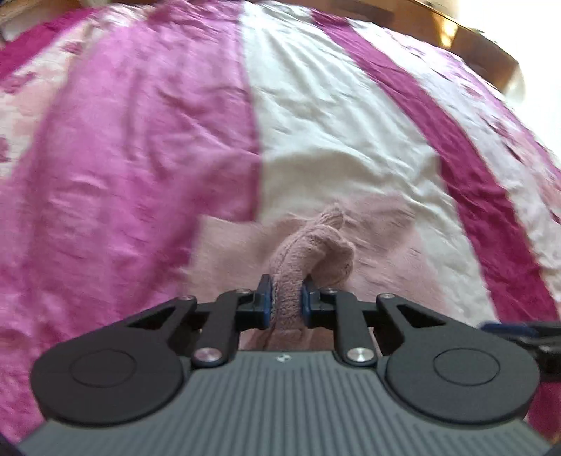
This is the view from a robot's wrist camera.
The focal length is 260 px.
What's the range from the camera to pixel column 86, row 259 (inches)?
That's 7.2 inches.
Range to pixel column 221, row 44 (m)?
That's 0.513 metres.
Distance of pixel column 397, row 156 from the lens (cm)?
I'd estimate 36.2 centimetres.
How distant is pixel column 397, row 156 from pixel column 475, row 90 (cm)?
Estimated: 77.8 centimetres.
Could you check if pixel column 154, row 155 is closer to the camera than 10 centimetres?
no
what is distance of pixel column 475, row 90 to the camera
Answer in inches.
28.2 inches from the camera.
